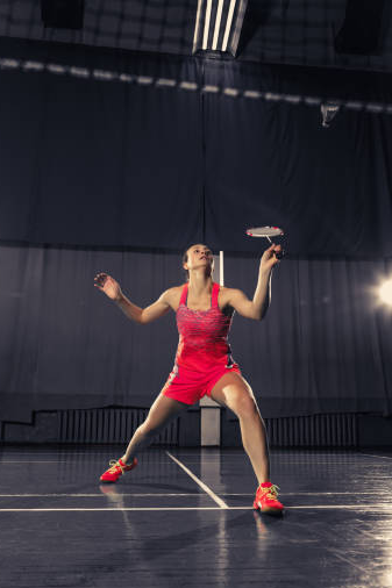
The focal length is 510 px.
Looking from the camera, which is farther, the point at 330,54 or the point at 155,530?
the point at 330,54

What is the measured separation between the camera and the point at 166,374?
6.17m

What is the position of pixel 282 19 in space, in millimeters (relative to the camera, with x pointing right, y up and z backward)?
(1029, 3286, -6322)

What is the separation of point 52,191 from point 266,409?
3.69m

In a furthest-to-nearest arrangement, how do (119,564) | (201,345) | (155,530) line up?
(201,345) > (155,530) > (119,564)

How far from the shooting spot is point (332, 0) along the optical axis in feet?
20.2

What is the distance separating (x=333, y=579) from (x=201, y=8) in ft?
21.4

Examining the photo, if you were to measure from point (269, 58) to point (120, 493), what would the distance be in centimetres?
631

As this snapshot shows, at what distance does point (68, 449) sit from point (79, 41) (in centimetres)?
496

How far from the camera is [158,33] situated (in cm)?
649

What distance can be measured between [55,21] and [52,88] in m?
0.75

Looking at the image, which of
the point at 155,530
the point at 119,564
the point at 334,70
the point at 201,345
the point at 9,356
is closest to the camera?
the point at 119,564

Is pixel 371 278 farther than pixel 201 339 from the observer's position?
Yes

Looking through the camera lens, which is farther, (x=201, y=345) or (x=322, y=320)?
(x=322, y=320)

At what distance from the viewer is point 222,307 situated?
2.12m

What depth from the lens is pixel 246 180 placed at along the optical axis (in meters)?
6.55

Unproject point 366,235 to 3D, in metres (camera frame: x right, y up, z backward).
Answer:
(2.21, 0.75, -6.69)

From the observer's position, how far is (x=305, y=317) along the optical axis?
6.78 metres

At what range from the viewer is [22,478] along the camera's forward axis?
2.63m

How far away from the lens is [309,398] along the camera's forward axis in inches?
252

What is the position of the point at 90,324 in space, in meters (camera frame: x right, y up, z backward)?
(-1.30, -0.38, -6.30)

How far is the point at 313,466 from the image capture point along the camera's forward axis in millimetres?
3442

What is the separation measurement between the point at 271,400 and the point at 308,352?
0.84 m
